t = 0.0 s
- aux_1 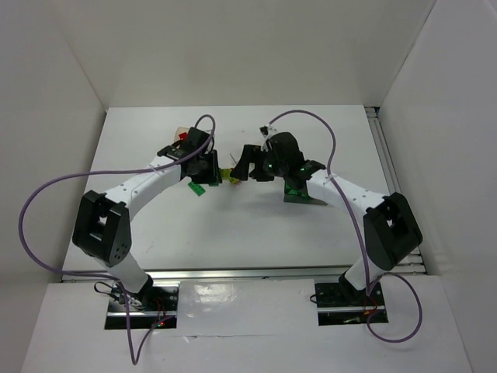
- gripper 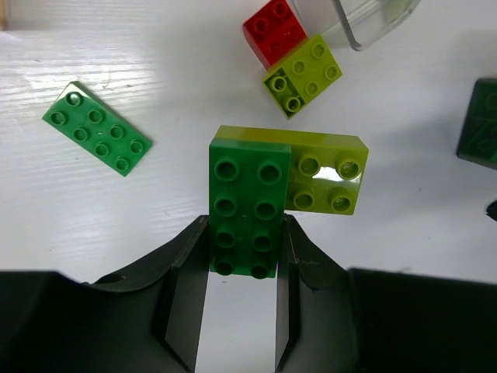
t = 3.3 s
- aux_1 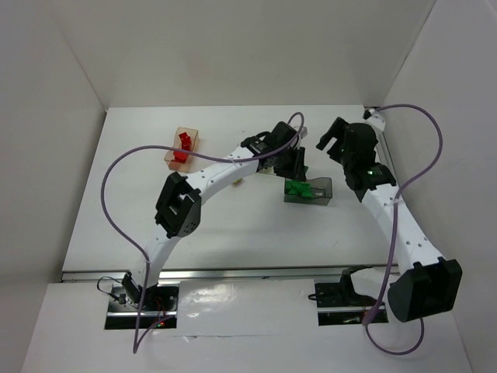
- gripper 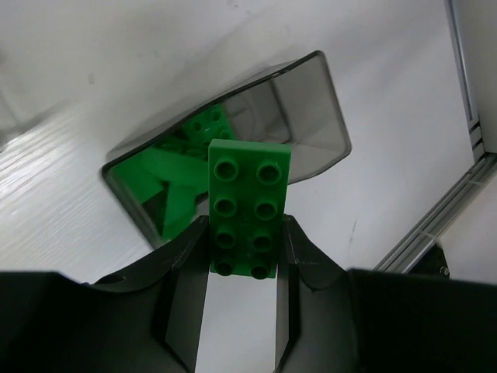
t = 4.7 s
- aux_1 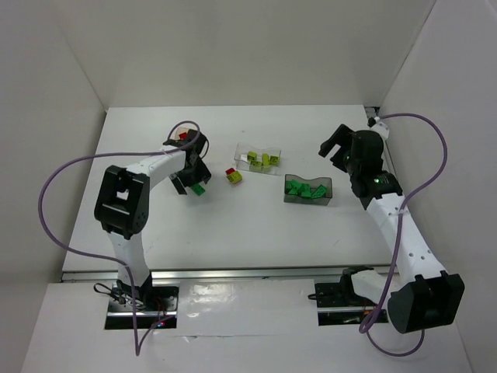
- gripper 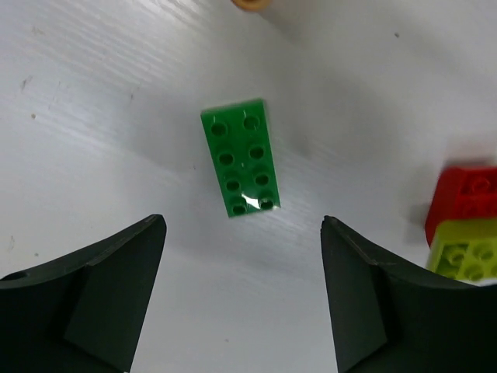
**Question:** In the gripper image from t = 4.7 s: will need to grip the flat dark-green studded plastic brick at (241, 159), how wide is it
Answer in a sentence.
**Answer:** A grasp on the flat dark-green studded plastic brick at (241, 159) requires a jaw opening of about 31 millimeters.

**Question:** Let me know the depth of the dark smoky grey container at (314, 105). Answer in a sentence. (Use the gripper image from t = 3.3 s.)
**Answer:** The photo places the dark smoky grey container at (314, 105) at a depth of 245 millimeters.

